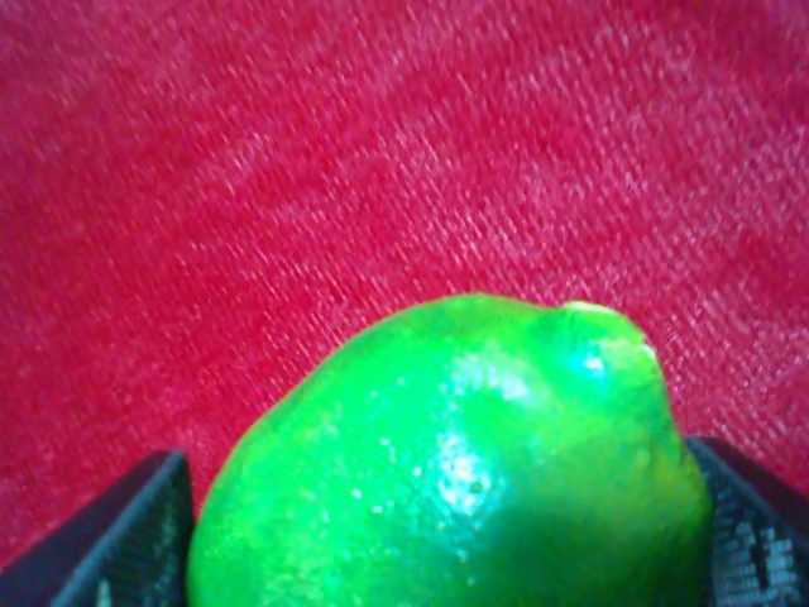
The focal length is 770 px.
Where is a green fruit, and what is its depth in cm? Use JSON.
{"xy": [484, 454], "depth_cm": 8.0}
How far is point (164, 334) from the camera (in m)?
0.189
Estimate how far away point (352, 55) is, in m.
0.172
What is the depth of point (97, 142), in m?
0.183
